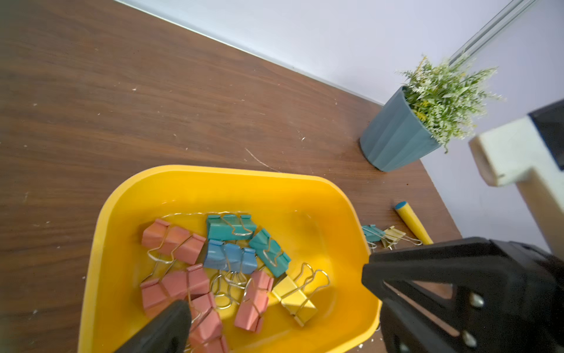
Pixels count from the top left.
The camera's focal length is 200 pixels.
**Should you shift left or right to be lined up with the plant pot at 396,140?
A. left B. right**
B

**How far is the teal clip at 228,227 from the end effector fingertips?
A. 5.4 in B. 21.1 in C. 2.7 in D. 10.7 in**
A

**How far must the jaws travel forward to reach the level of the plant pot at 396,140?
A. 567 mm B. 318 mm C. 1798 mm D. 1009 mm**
B

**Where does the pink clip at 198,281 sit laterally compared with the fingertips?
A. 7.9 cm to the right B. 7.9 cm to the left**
B

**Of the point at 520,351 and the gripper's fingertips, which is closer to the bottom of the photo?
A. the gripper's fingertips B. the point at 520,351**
B

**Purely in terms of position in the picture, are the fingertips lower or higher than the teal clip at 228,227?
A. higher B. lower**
B

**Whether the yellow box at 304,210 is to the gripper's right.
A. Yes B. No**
A

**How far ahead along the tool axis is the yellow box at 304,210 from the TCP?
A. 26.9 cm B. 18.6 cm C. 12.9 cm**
B

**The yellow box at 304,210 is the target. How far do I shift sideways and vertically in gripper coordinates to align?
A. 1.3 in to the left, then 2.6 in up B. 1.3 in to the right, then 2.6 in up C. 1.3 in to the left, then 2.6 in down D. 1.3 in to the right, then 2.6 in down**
D

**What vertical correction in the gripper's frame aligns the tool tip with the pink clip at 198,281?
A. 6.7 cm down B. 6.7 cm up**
A

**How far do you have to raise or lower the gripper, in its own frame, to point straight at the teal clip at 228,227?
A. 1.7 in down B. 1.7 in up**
A

